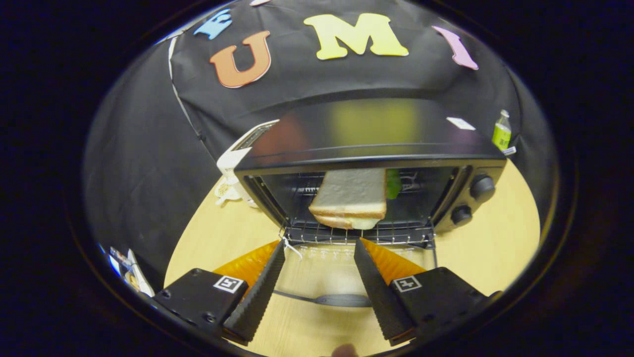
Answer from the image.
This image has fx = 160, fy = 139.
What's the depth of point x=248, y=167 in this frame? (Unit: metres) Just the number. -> 0.16
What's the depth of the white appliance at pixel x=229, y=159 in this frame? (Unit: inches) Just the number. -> 10
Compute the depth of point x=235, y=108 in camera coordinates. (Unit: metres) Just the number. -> 0.55
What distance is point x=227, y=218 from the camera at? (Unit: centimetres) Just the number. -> 37
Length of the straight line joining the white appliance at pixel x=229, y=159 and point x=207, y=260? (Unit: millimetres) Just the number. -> 272
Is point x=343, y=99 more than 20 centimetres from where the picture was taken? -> Yes.
